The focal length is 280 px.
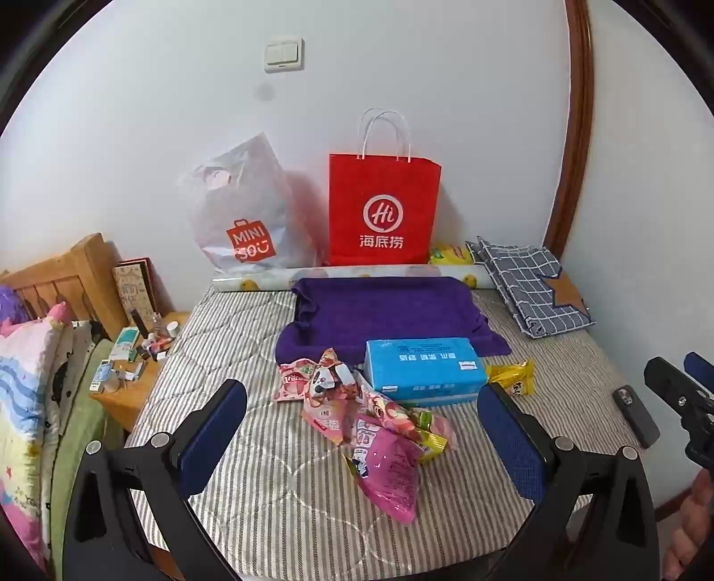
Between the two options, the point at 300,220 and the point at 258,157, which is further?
the point at 300,220

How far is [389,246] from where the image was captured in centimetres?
60.3

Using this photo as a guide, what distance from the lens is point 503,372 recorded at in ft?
1.18

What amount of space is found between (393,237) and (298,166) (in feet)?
0.92

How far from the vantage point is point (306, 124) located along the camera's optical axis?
20.19 inches

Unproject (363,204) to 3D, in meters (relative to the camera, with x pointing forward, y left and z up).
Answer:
(0.546, -0.004, 0.207)

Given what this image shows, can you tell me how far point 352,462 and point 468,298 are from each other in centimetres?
40.7

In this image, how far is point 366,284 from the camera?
1.867 feet

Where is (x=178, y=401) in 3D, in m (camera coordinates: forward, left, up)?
(0.322, 0.271, -0.144)

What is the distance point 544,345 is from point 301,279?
1.684ft

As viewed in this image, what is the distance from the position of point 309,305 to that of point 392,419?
0.31m

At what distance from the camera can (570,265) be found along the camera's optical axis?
2.179 ft

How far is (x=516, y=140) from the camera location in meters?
0.55

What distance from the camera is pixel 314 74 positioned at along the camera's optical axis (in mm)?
442

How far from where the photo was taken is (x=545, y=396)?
0.36 m

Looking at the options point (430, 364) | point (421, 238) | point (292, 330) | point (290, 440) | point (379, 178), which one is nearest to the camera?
point (290, 440)

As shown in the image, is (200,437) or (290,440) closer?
(200,437)
